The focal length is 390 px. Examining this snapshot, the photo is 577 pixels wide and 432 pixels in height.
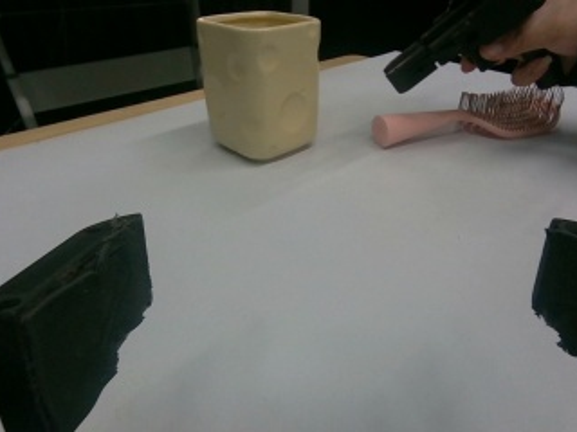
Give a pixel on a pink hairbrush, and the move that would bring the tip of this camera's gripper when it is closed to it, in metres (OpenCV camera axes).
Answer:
[473, 116], offset (0.173, -0.104, 0.278)

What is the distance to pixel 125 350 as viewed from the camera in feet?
0.620

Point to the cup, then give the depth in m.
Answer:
(260,81), 0.302 m

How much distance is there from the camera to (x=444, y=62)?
0.321m

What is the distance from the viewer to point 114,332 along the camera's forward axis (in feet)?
0.250

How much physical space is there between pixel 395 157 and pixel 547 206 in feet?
0.423

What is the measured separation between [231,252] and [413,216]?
0.131 metres

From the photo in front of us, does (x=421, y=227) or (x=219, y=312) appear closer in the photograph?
(x=219, y=312)

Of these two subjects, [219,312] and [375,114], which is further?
[375,114]

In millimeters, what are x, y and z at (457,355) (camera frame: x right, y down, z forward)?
(81, 67, 184)

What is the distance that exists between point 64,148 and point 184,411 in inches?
12.21

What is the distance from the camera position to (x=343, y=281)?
0.225 m

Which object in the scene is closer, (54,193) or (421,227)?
(421,227)

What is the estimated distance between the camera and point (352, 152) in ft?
1.208

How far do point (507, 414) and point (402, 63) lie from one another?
0.931 feet

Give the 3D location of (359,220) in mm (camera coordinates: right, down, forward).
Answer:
(51, 3, 276)

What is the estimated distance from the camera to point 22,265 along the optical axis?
23.8cm

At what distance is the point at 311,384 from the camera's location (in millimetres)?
173

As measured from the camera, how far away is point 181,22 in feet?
5.857
